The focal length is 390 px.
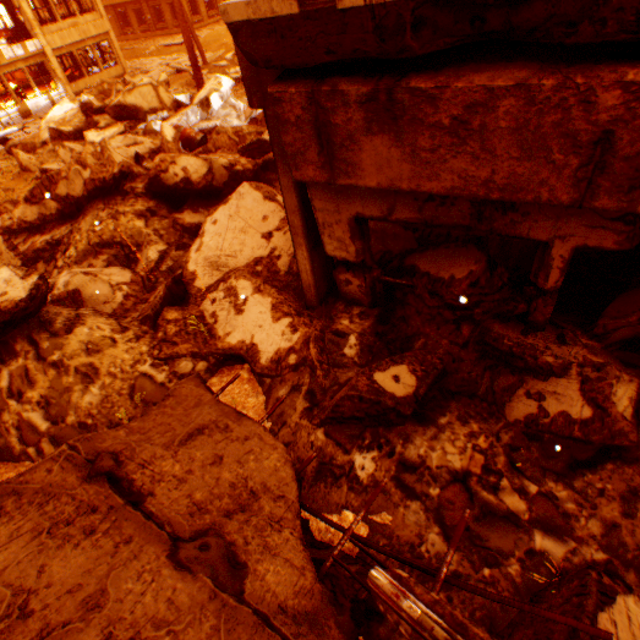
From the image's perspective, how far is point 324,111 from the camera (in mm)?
2372

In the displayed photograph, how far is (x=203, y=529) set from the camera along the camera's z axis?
2.12 metres

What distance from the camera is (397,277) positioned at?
3.81 metres

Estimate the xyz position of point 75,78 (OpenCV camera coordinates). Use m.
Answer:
(-16.44, -16.18, 25.41)

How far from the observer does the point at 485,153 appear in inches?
85.4

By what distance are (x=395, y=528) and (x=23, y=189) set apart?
42.1ft

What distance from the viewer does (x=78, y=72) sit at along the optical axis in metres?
26.6

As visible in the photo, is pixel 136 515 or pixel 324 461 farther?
pixel 324 461

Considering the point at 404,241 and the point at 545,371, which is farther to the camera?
the point at 404,241

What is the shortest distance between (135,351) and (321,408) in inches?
88.6

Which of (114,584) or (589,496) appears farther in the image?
(589,496)

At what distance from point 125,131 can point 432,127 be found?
1187 cm

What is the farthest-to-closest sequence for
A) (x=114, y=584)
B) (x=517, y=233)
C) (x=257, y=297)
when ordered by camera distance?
(x=257, y=297) → (x=517, y=233) → (x=114, y=584)

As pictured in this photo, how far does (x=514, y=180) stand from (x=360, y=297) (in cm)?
200

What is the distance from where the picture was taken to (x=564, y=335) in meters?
3.19

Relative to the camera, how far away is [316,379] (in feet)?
12.1

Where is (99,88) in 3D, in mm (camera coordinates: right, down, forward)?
(-8867, -9298, 15274)

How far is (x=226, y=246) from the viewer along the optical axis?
17.1 feet

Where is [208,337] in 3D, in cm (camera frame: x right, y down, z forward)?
(-131, 20, 453)

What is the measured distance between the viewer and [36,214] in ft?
21.8

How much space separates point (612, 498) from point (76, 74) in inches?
1398

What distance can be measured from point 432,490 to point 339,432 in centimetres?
81

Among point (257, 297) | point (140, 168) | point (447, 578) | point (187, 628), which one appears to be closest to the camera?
point (187, 628)
